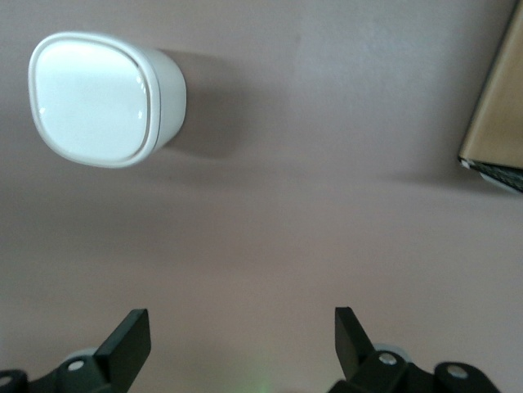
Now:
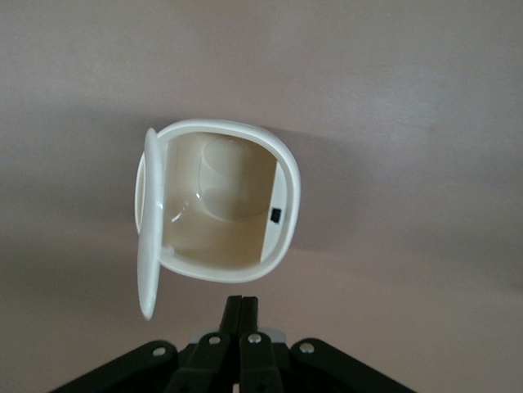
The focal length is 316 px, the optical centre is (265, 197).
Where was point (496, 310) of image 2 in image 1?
[375, 200]
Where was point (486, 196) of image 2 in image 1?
[354, 97]
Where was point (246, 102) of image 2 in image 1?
[137, 26]
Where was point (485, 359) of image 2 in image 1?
[371, 242]
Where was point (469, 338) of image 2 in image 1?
[356, 226]
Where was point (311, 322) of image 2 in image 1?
[224, 222]
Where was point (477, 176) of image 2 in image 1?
[344, 79]
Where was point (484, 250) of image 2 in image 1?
[358, 147]
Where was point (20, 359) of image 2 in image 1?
out of view
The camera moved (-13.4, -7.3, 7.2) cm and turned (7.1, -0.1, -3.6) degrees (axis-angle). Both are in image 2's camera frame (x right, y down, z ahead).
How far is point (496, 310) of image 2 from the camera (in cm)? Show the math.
Same point in image 1: (375, 200)
Lens distortion: small
Corrected for the turn = (375, 200) rotated by (-7.1, 0.1, 3.6) degrees = (375, 246)
Shift in x = 375 - 496 = -121 px
Pixels from centre = 375 - 265 = 110 px
Depth = (focal length × move right - pixels from centre × move ahead) / shift = (316 × (-13.4) - 110 × 7.2) / (-121) = (-4234.4 - 792) / (-121) = -5026.4 / (-121) = 41.5 cm
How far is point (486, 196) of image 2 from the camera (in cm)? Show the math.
Same point in image 1: (354, 97)
Lens distortion: small
Corrected for the turn = (354, 97) rotated by (-7.1, 0.1, 3.6) degrees = (357, 144)
Shift in x = 357 - 486 = -129 px
Pixels from centre = 357 - 265 = 92 px
Depth = (focal length × move right - pixels from centre × move ahead) / shift = (316 × (-13.4) - 92 × 7.2) / (-129) = (-4234.4 - 662.4) / (-129) = -4896.8 / (-129) = 38.0 cm
